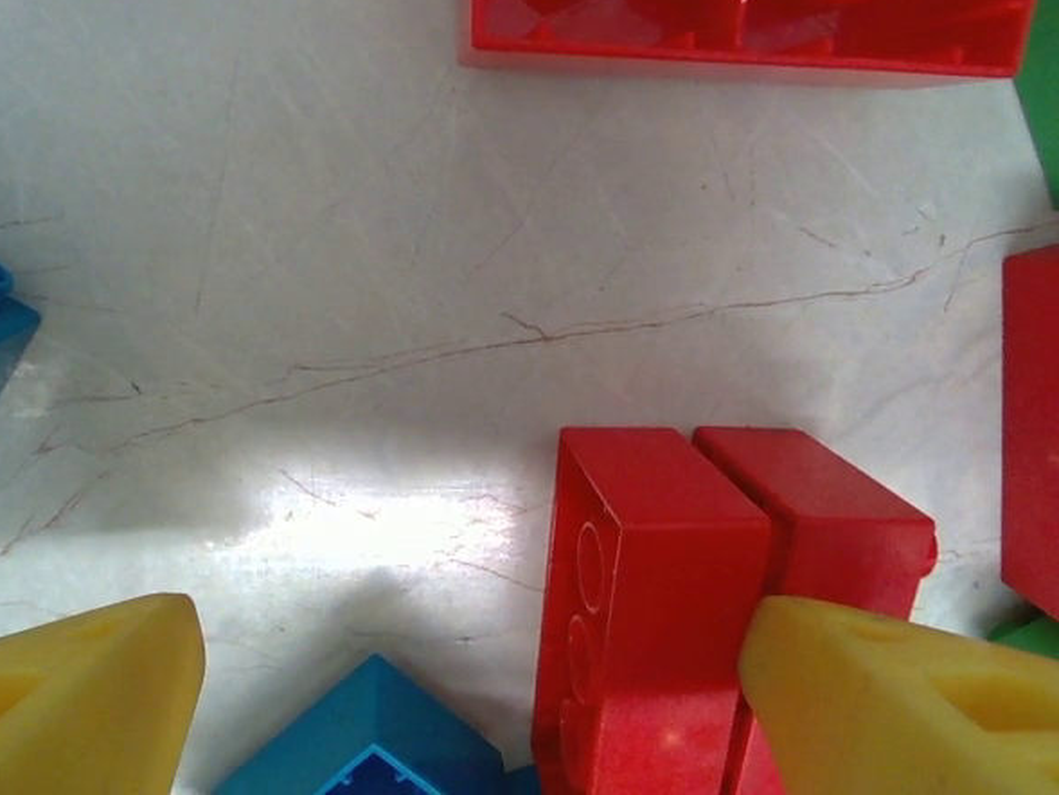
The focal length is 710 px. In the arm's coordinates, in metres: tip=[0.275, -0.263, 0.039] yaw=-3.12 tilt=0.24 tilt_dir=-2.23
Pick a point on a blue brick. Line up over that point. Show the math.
Blue brick: at (378, 736)
Where the gripper would land: (455, 540)
Gap right in the picture ≈ -0.014 m
Gap up in the picture ≈ -0.018 m
Picture right, in the arm's axes = (cos(yaw), sin(yaw)) = (cos(-3.12), sin(-3.12)) = (-1.000, -0.022)
Picture up, in the arm's axes = (-sin(yaw), cos(yaw)) = (0.022, -1.000)
Move = gap right × picture right + gap up × picture up = -0.014 × (-1.000, -0.022) + (-0.018) × (0.022, -1.000) = (0.014, 0.018) m
Target = tip + move = (0.275, -0.263) + (0.014, 0.018) = (0.289, -0.245) m
Distance to move = √(0.014² + 0.018²) = 0.023 m
Lined up before the move (within 0.02 m)? 0.023 ≥ 0.02, so no
